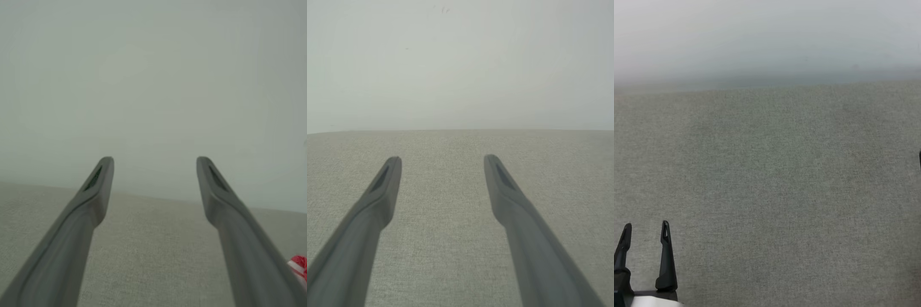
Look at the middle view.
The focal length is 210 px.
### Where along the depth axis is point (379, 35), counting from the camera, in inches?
21.2 in

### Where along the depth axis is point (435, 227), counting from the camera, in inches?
9.5 in

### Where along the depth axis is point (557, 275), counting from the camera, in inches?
2.2 in

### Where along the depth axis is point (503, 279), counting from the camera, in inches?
7.9 in

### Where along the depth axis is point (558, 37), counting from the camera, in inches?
21.9 in

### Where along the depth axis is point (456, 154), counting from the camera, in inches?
14.8 in

